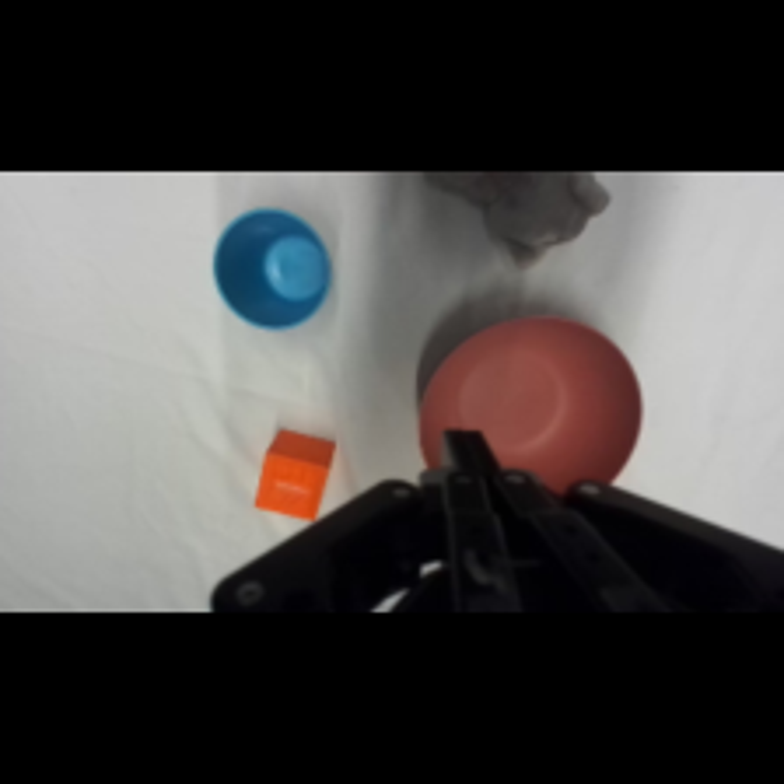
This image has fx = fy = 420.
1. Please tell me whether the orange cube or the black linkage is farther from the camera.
The orange cube, by depth.
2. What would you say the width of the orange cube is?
I'd say 5.6 centimeters.
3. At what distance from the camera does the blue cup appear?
About 35.7 centimeters from the camera.
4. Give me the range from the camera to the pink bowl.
Its depth is about 38.9 centimeters.
